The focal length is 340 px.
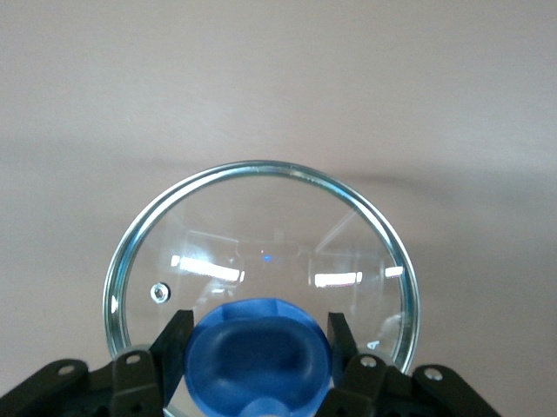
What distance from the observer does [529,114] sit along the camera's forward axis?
1.038ft

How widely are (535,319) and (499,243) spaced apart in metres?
0.093

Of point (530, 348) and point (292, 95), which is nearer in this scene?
point (292, 95)

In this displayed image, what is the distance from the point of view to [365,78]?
32.5cm

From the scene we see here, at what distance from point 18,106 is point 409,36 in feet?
1.361

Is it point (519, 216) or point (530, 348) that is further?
point (530, 348)

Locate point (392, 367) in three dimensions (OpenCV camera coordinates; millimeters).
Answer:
(39, 54, 117)

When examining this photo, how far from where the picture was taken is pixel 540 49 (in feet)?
1.004

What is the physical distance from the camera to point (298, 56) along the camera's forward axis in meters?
0.328

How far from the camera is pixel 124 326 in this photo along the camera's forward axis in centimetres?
18.6

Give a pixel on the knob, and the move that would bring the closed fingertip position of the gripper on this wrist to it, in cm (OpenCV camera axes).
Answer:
(257,356), offset (0.0, -0.2, -2.4)

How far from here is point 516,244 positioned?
0.339 m

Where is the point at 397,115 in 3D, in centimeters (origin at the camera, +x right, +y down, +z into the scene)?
(11.3, -9.4, 32.9)

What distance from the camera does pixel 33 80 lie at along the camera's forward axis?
1.180 feet

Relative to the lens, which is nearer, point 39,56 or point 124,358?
point 124,358

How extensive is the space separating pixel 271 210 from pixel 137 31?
0.229m

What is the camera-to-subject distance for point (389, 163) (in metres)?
0.338

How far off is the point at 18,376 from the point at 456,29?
0.643 metres
